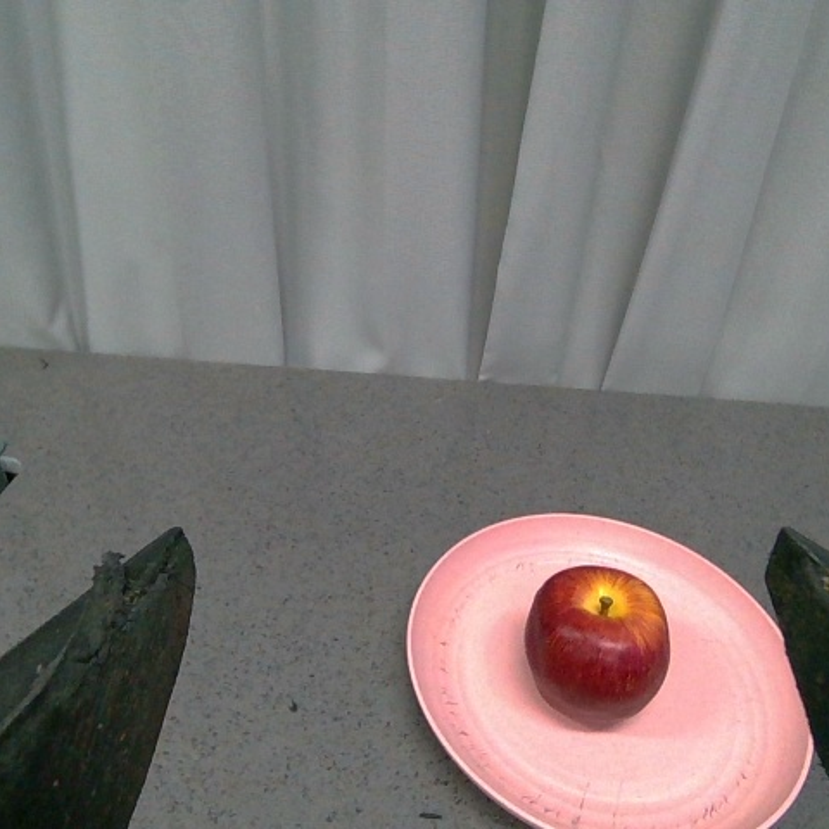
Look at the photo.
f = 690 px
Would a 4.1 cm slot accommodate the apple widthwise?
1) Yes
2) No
2
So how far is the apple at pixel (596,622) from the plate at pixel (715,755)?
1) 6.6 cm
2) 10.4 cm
2
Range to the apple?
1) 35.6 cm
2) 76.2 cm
1
